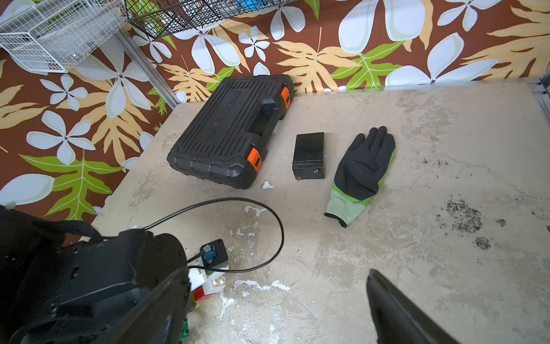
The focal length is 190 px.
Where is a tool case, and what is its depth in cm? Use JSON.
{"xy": [218, 152], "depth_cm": 49.5}
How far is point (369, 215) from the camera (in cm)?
38.5
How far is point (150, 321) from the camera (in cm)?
7.1
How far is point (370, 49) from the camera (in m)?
0.514
